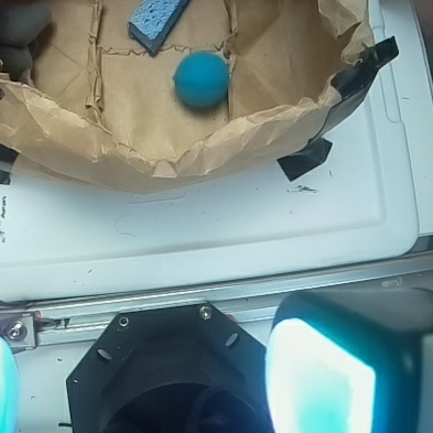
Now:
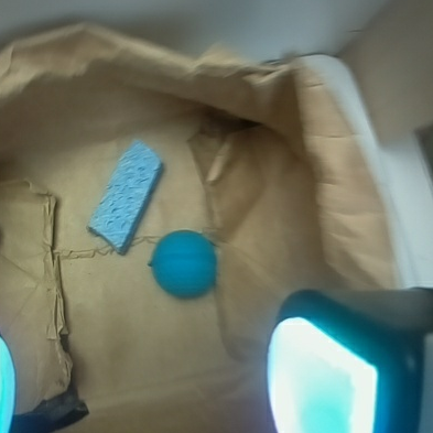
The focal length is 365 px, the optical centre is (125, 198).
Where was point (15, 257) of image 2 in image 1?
[65, 47]
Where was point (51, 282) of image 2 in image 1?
[92, 67]
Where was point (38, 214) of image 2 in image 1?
[87, 14]
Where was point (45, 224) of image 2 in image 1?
[93, 21]
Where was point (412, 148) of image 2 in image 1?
[404, 8]
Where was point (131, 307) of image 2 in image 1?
[155, 98]
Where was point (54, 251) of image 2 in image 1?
[97, 45]
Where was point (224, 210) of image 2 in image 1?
[241, 26]
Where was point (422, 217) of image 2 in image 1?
[407, 62]
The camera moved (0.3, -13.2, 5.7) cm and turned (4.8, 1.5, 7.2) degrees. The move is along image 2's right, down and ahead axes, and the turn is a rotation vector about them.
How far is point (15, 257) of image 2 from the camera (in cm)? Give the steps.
Match in image 1: (65, 47)
Lens distortion: small
Without the rotation = (65, 47) rotated by (-4.8, -1.5, -7.2) degrees = (41, 90)
Disparity in y = 90 − 257 = -167 px
Pixels from centre = 90 − 198 = -108 px
Depth = (focal length × move down − pixels from centre × move ahead) ÷ disparity = (365 × (-13.2) − (-108) × 5.7) ÷ (-167) = (-4818 − (-615.6)) ÷ (-167) = -4202.4 ÷ (-167) = 25.2 cm
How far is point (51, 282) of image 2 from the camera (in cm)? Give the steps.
Match in image 1: (92, 67)
Lens distortion: small
Without the rotation = (92, 67) rotated by (-4.8, -1.5, -7.2) degrees = (69, 106)
Disparity in y = 106 − 282 = -176 px
Pixels from centre = 106 − 198 = -92 px
Depth = (focal length × move down − pixels from centre × move ahead) ÷ disparity = (365 × (-13.2) − (-92) × 5.7) ÷ (-176) = (-4818 − (-524.4)) ÷ (-176) = -4293.6 ÷ (-176) = 24.4 cm
